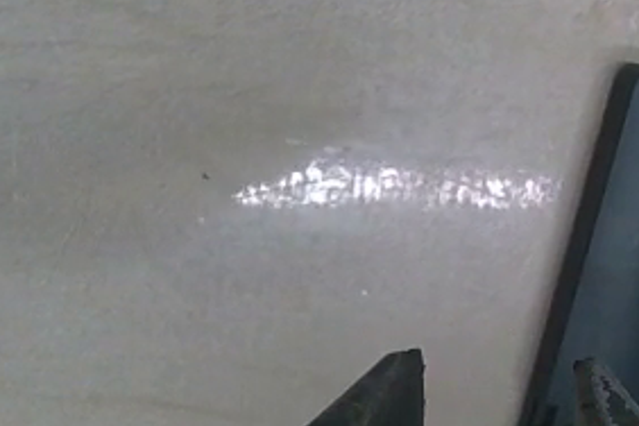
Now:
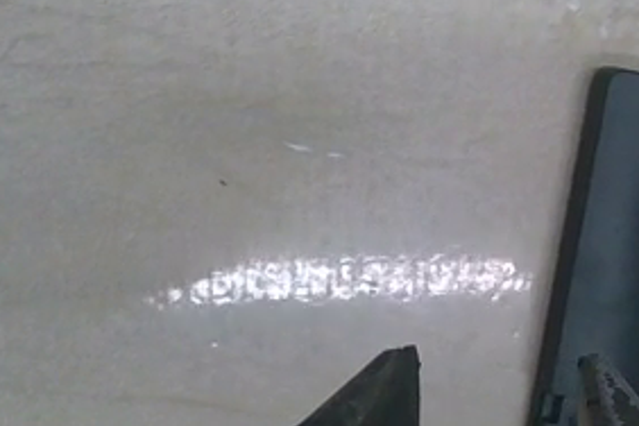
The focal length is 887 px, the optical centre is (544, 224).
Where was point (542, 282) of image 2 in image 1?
[544, 285]
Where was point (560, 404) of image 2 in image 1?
[554, 414]
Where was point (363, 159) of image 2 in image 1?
[361, 154]
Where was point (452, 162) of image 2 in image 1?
[457, 159]
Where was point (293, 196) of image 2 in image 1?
[282, 191]
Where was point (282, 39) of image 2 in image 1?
[277, 21]
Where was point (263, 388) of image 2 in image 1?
[242, 390]
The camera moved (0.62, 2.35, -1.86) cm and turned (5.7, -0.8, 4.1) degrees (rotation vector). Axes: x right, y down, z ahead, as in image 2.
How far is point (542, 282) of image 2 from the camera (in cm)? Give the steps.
Same point in image 1: (544, 285)
Lens distortion: small
With the camera's turn undone = (544, 285) rotated by (-5.7, 0.8, -4.1) degrees = (564, 374)
Parallax in y = 374 − 282 = 92 px
Pixels from centre = 374 − 224 = 150 px
Depth = (focal length × move down − pixels from centre × move ahead) / parallax = (887 × 2.35 − 150 × (-1.86)) / 92 = (2084.45 − (-279)) / 92 = 2363.45 / 92 = 25.7 cm
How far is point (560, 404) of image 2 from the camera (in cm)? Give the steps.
Same point in image 1: (554, 414)
Lens distortion: small
With the camera's turn undone = (554, 414) rotated by (-5.7, 0.8, -4.1) degrees = (584, 507)
Parallax in y = 507 − 404 = 103 px
Pixels from centre = 507 − 224 = 283 px
Depth = (focal length × move down − pixels from centre × move ahead) / parallax = (887 × 2.35 − 283 × (-1.86)) / 103 = (2084.45 − (-526.38)) / 103 = 2610.83 / 103 = 25.3 cm
